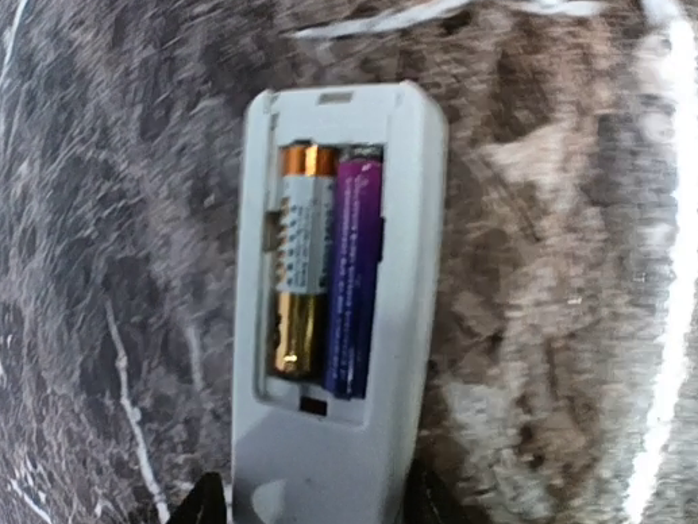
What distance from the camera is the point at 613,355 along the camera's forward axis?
0.082 m

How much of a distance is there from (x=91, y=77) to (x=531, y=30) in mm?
135

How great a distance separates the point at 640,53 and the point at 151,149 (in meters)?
0.125

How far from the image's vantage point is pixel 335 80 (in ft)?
0.327

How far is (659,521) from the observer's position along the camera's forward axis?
0.078 meters

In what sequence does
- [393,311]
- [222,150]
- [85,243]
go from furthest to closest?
[85,243] → [222,150] → [393,311]

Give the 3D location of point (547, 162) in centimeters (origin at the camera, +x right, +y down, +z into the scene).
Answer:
(4.0, -1.9, 8.5)

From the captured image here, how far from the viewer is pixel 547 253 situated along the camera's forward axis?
8.6 cm

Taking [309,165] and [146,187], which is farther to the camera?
[146,187]

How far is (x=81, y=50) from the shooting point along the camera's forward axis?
0.435 feet

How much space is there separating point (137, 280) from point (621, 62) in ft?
0.444

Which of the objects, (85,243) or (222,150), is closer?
(222,150)

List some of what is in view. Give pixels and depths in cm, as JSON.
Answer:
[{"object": "table", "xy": [49, 218], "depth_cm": 14.2}]

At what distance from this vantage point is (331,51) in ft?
0.326

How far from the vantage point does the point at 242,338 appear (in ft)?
0.289

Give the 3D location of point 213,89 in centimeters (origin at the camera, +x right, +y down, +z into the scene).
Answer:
(-3.5, -4.5, 11.2)

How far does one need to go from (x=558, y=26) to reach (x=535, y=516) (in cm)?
10.5

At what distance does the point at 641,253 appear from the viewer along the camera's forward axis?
0.079 meters
